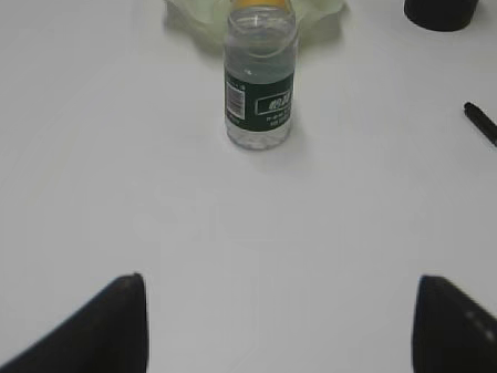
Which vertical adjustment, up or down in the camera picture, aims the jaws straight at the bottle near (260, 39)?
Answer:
Up.
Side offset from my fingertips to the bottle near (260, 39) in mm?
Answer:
Left: 9 millimetres.
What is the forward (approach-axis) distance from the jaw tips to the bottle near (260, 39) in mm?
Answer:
307 millimetres.
